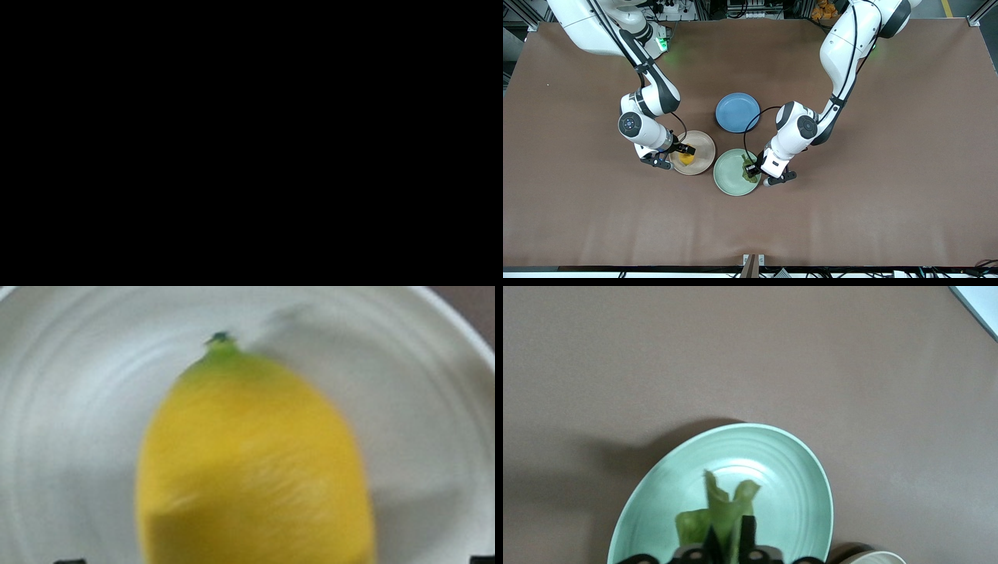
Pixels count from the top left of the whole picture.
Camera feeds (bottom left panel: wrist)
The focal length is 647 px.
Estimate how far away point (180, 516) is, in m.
0.160
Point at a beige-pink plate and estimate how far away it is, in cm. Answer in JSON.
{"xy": [454, 413], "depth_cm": 20.1}
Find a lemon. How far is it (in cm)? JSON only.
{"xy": [253, 502], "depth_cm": 15.5}
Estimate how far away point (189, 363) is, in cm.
20.8
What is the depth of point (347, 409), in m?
0.207
